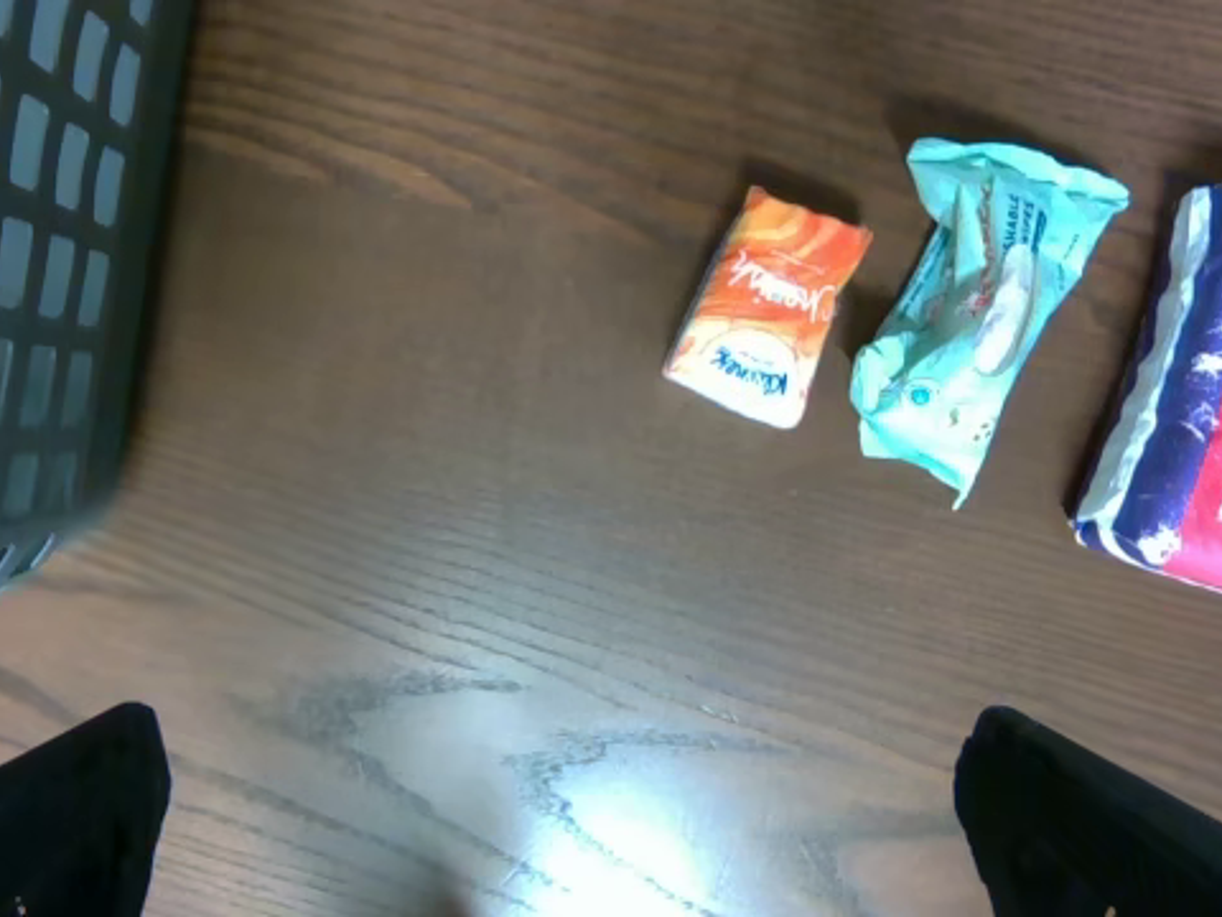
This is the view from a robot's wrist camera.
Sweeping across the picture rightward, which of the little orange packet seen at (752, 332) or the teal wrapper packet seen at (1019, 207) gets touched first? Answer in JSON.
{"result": "the little orange packet"}

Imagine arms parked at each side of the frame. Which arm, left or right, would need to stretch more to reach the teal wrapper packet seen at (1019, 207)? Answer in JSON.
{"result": "left"}

